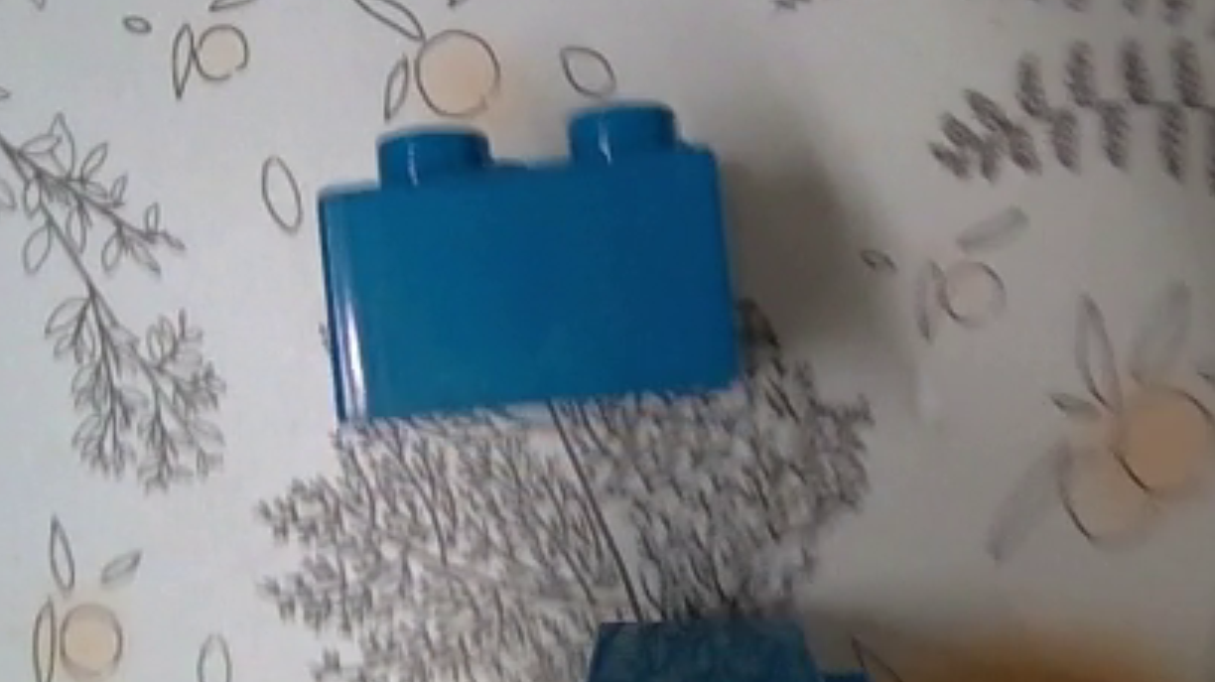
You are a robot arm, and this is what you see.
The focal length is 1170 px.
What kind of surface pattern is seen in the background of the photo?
Plant drawings on white
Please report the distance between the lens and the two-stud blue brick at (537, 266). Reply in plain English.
The depth of the two-stud blue brick at (537, 266) is 3.5 in.
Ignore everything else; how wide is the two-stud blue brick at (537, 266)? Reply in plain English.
The span of the two-stud blue brick at (537, 266) from edge to edge is 0.7 in.
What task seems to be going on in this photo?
A toy building brick seems to be about to be picked up.
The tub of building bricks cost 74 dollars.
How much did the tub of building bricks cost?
74 dollars
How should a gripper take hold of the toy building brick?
Grip firmly by opposite sides
